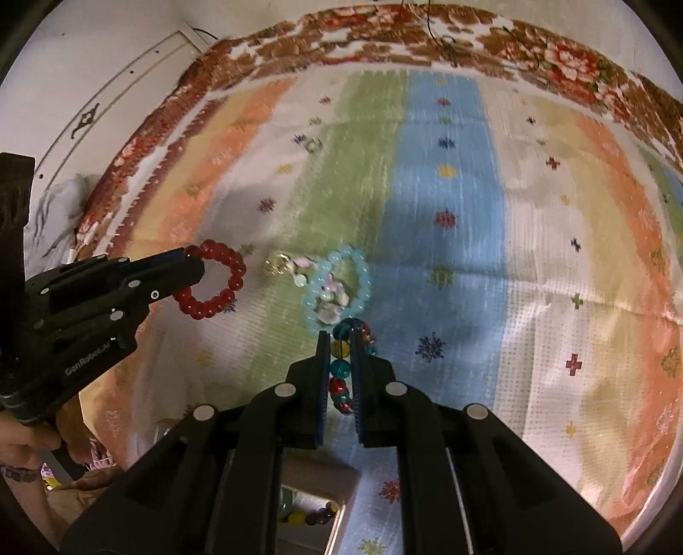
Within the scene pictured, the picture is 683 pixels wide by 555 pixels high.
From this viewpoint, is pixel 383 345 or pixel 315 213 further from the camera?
pixel 315 213

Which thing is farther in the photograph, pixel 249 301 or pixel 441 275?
pixel 249 301

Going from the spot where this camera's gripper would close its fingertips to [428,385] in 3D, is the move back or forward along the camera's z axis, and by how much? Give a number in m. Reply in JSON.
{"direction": "forward", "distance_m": 0.047}

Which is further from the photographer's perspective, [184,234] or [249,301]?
[184,234]

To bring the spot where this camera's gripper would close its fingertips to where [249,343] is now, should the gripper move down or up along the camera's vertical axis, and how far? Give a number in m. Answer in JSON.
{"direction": "down", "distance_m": 0.023}

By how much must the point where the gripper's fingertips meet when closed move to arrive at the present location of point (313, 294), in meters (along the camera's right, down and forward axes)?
(-0.024, -0.021, 0.088)

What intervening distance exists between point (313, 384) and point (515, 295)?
186 mm

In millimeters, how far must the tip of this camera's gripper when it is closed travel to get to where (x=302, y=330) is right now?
93

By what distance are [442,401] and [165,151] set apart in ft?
2.111

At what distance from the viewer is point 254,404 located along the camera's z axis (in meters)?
0.071

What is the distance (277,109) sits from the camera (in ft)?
1.236

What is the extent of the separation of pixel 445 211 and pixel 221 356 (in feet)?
0.822

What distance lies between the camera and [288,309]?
226 millimetres

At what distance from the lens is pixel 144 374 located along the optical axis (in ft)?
0.715

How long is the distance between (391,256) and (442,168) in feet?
0.398

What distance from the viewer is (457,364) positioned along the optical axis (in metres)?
0.178

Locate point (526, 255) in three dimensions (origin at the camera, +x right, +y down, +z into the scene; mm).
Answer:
(168, -19, 195)

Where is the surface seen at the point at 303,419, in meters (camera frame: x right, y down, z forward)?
(-0.011, 0.043, 0.069)

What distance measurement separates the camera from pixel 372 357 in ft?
0.325

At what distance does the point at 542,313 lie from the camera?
0.173 metres

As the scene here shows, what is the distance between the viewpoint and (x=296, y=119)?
13.73 inches

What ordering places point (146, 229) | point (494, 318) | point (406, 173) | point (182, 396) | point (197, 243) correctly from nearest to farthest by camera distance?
point (494, 318) → point (182, 396) → point (406, 173) → point (197, 243) → point (146, 229)

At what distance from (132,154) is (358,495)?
83.7cm

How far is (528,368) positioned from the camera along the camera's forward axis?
160 millimetres

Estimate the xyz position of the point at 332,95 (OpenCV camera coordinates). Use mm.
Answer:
(-15, -302, 362)

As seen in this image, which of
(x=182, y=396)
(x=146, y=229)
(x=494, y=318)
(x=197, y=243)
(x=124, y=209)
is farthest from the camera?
(x=124, y=209)

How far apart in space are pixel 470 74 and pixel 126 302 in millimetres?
581
